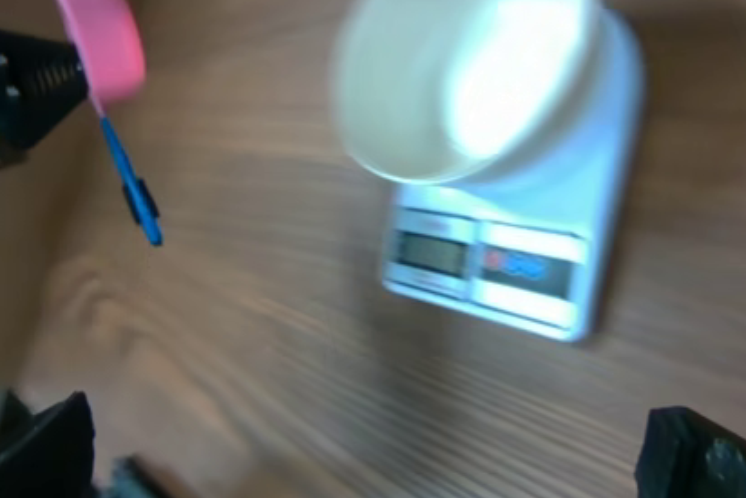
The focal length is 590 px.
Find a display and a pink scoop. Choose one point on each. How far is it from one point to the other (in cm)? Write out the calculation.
Display: at (431, 254), depth ≈ 40.8 cm
Pink scoop: at (111, 35), depth ≈ 33.0 cm
Difference in the image plane ≈ 22.8 cm
Depth difference = 40.8 - 33.0 = 7.8 cm
Straight-line distance = √(difference in the image plane² + depth difference²) = √(22.8² + 7.8²) = 24.1 cm
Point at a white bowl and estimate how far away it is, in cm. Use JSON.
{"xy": [473, 22], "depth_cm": 39.8}
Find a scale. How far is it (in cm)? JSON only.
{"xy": [497, 247], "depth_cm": 37.3}
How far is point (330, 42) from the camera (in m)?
0.569
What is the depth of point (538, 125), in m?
0.284
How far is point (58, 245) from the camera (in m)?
0.921
